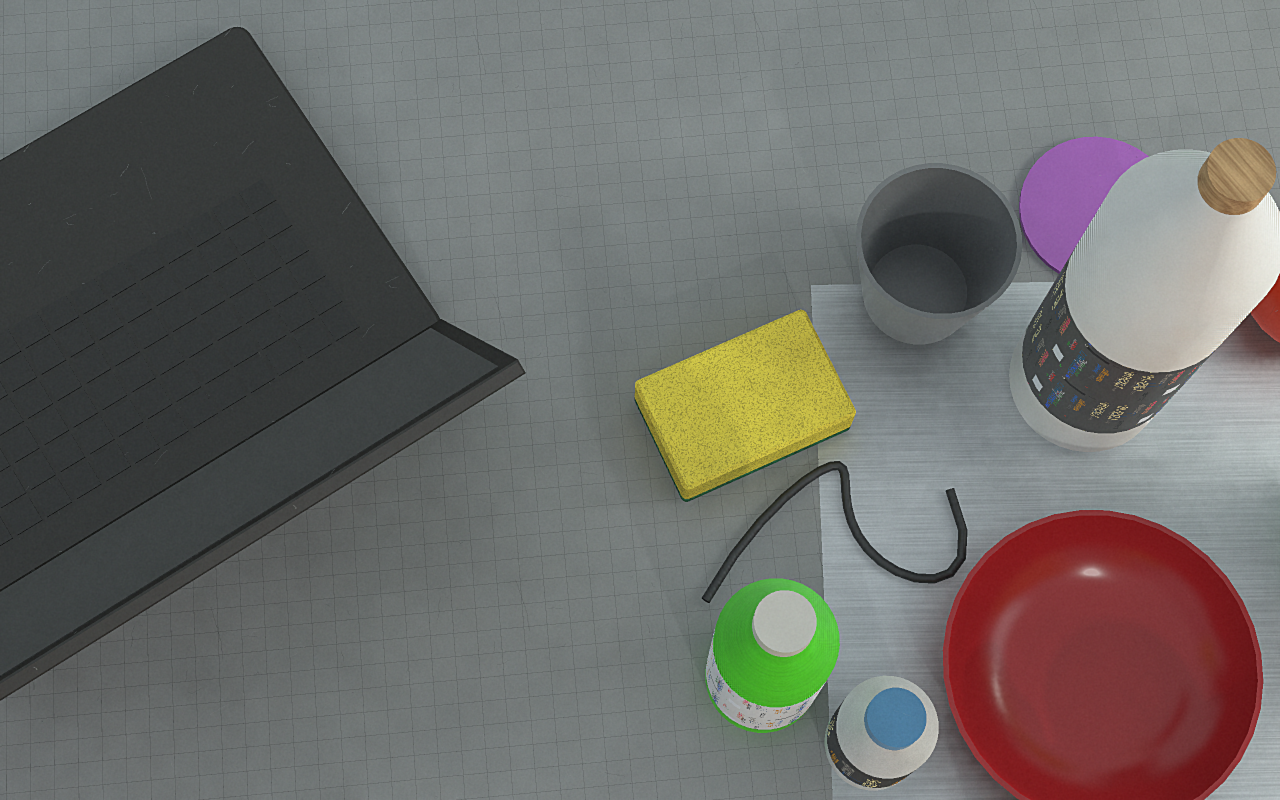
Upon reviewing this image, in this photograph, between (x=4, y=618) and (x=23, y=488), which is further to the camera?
(x=23, y=488)

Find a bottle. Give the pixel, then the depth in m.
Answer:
(881, 733), 0.999 m

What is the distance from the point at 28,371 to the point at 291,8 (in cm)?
27.6

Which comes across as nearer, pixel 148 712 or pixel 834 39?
pixel 148 712

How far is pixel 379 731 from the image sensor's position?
3.628 feet

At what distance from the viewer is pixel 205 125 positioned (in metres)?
1.196

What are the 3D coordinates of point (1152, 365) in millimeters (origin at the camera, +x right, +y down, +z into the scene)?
(256, -17, 996)

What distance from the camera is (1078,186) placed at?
1.197m

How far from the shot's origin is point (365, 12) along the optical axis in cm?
123.1

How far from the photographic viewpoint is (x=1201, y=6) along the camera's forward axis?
1.236 meters

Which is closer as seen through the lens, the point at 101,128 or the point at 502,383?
the point at 502,383

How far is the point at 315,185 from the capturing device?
1.185 metres

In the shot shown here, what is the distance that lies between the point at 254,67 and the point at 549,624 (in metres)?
0.384

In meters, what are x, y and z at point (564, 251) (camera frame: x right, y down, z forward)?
(-0.045, -0.088, 1.187)

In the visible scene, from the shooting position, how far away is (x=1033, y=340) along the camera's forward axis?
109.7cm

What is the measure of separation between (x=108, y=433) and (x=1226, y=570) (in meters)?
0.643

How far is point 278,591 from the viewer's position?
1.128 meters

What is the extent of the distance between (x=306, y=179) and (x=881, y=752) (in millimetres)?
479
